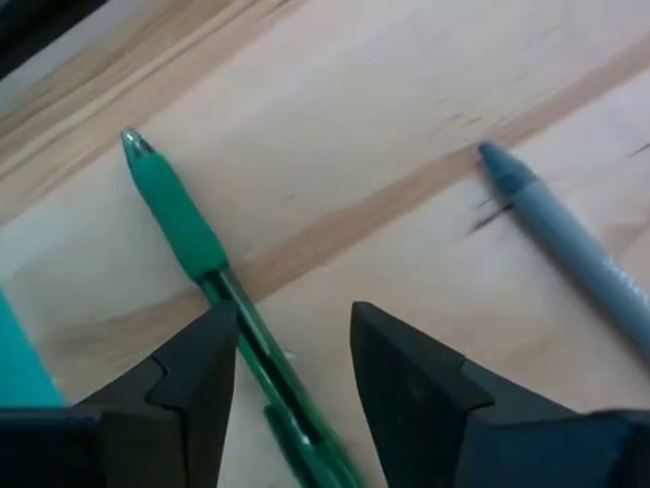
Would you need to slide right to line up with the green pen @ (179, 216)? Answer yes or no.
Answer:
no
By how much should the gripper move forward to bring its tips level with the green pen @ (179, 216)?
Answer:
0.6 inches
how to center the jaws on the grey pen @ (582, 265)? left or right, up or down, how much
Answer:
right by 2.7 inches and up by 0.6 inches
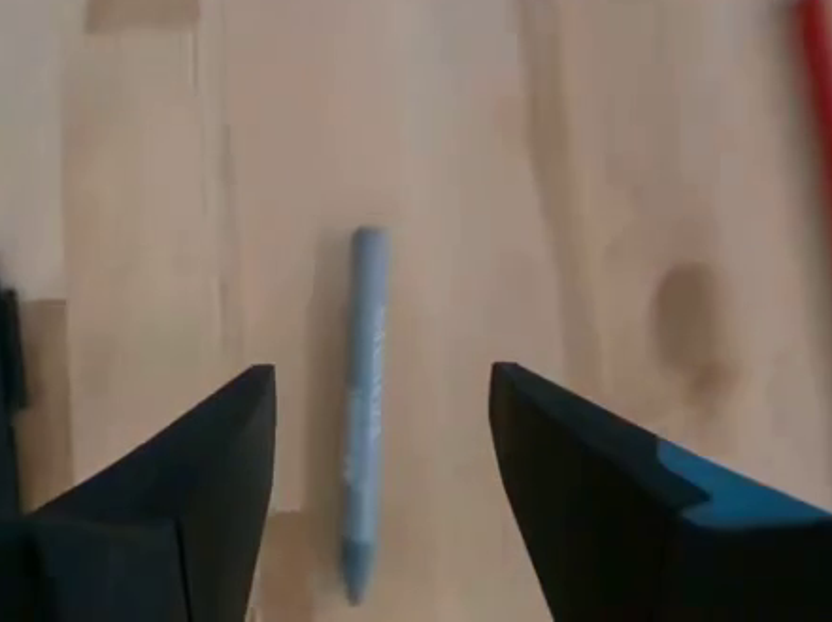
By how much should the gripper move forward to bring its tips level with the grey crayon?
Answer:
1.1 inches
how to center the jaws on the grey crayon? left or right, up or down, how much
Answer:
left by 0.1 inches and down by 0.8 inches
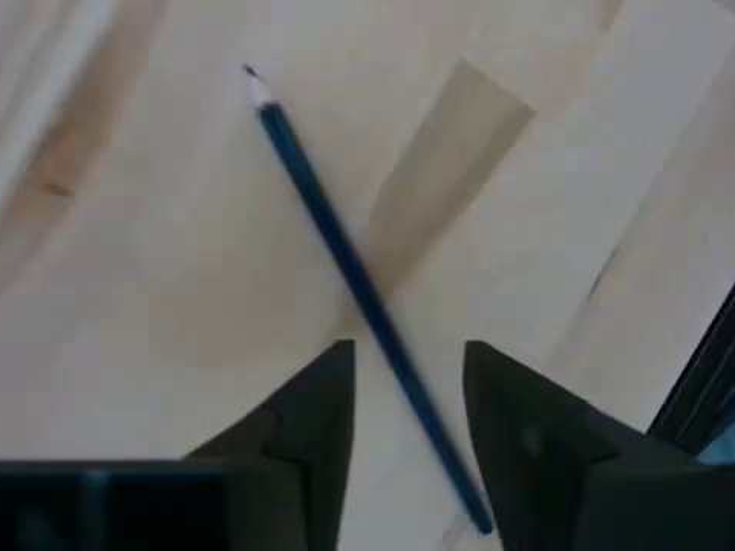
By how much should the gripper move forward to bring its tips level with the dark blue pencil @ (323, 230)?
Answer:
2.2 inches
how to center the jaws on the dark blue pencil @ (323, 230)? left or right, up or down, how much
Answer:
left by 1.0 inches and up by 0.6 inches
